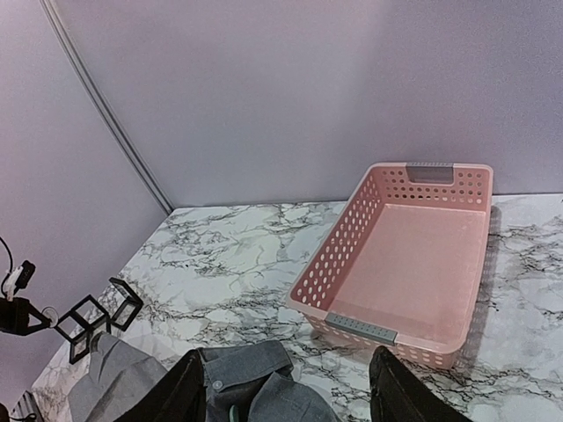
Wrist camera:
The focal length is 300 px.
**Question:** Does point 196,55 lie beyond 30 centimeters of the camera? (yes/no)
**Answer:** yes

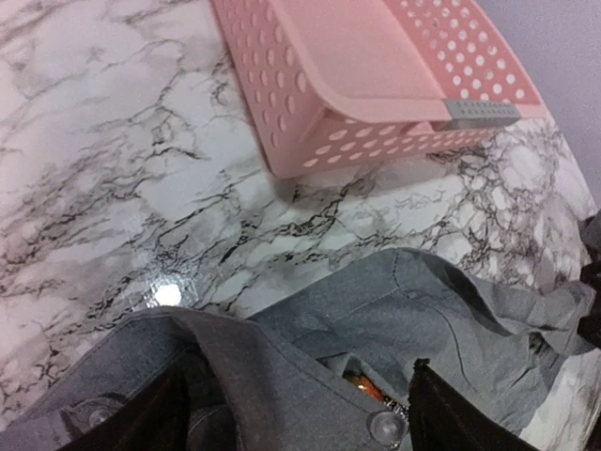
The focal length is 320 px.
**Question:** Does point 351,150 lie beyond 10 centimeters of the camera? (yes/no)
**Answer:** yes

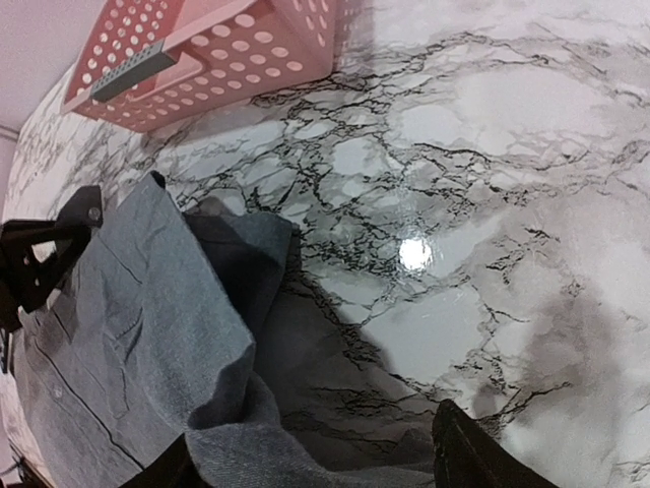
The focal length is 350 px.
**Question:** Does point 70,120 lie beyond 86 centimeters of the camera? (yes/no)
**Answer:** no

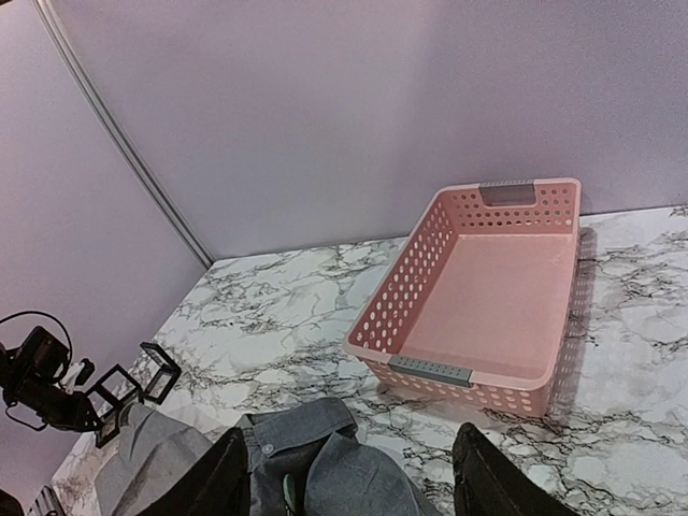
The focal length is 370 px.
**Question:** Does point 564,340 lie beyond 10 centimeters of the camera? (yes/no)
**Answer:** yes

